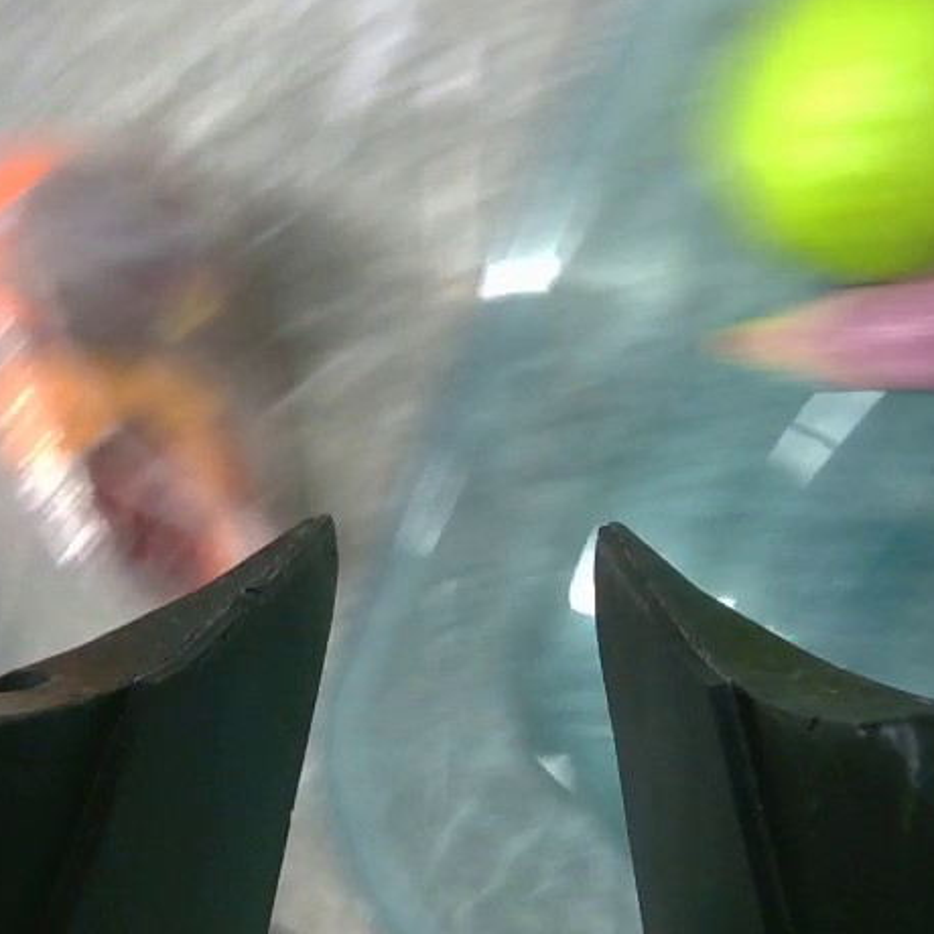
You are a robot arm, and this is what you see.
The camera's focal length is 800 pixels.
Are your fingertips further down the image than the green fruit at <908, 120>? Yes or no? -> Yes.
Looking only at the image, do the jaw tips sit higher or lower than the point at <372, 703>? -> Higher.
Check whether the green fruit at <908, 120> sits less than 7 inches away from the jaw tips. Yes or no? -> Yes.
